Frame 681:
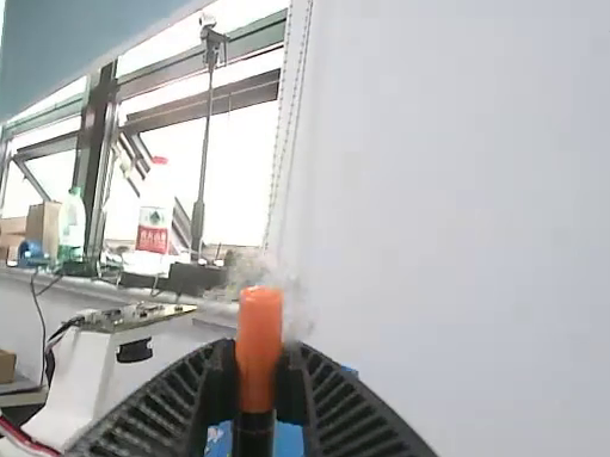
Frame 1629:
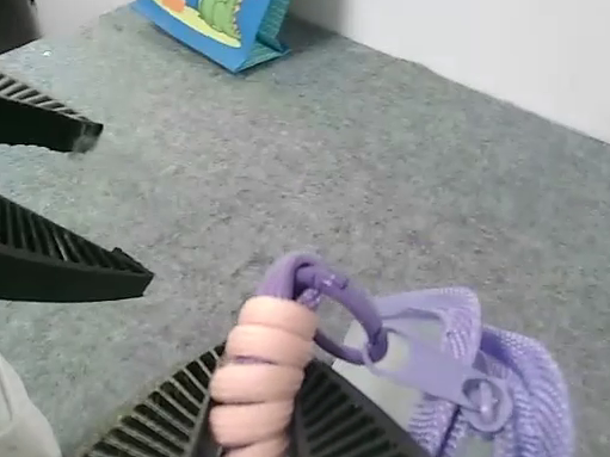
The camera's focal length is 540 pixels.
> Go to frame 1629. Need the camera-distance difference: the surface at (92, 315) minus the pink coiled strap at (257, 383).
Something like 10.6in.
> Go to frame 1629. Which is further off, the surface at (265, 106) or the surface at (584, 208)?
The surface at (265, 106), it's more distant.
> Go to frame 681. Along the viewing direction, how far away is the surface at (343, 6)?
The camera is 24.8in from the surface at (343, 6).
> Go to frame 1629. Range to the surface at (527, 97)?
The surface at (527, 97) sits about 22.6in away.
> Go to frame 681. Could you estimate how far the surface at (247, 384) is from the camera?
I'd estimate 4.7in.
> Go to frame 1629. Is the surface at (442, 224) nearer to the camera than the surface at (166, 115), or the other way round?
The surface at (442, 224), I think.
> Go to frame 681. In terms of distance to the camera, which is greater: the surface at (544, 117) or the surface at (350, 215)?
Farther: the surface at (350, 215)
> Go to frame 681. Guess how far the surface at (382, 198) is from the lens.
Maybe 22.6in.
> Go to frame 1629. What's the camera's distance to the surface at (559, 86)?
That's 21.6in.
